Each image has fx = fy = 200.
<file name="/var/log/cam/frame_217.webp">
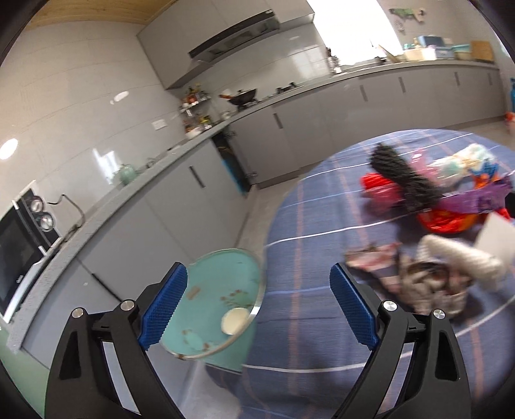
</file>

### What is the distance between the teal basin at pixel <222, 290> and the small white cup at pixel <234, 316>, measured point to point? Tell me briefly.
Straight line: 2.6 inches.

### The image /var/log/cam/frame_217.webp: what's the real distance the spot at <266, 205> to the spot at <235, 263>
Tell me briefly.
That's roughly 52.3 inches.

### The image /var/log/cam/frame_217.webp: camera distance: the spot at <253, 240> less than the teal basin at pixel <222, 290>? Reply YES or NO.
NO

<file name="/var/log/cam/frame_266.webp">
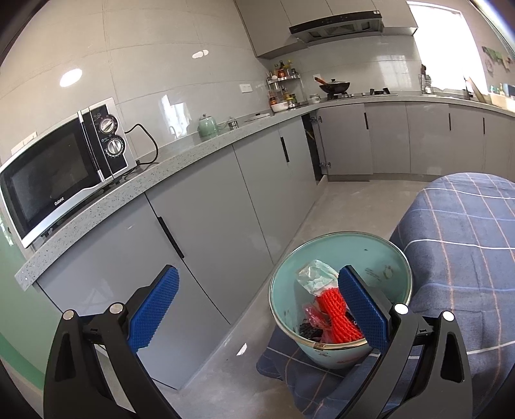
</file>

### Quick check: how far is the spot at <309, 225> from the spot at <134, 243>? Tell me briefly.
Just about 45.9 inches.

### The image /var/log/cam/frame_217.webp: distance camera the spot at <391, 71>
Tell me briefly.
Roughly 43.3 inches.

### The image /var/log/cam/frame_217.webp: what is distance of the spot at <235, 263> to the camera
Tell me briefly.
About 15.0 inches.

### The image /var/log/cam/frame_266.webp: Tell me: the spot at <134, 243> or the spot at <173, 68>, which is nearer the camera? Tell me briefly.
The spot at <134, 243>.

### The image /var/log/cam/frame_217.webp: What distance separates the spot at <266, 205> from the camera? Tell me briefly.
66.7 inches from the camera.

